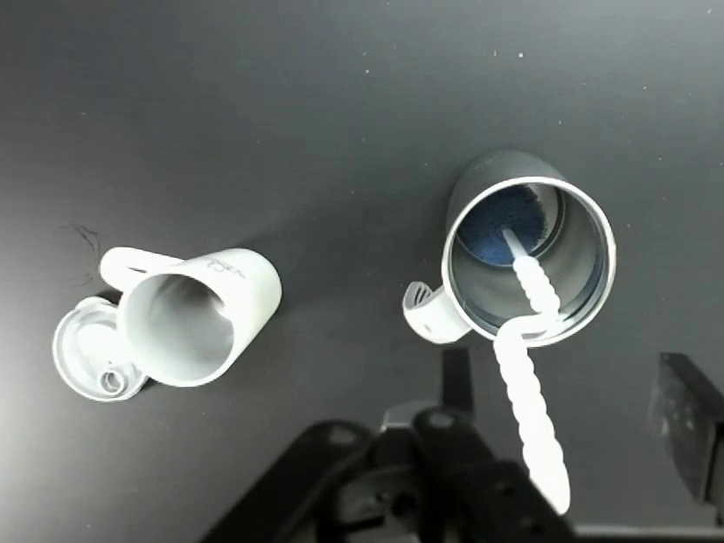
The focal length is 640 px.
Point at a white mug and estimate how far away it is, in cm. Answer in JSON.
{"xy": [198, 302], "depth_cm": 54.1}
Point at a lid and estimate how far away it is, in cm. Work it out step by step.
Location: (98, 370)
Edges: (73, 309), (114, 400)
Size in the image = √((114 − 73)² + (400 − 309)²) = 100 px
Physical size ≈ 8.7 cm
Distance from the camera = focal length × physical size / size in the image = 640 × 8.7 / 100 = 55.7 cm
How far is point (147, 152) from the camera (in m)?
0.530
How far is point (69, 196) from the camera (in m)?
0.542
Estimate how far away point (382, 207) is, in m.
0.536
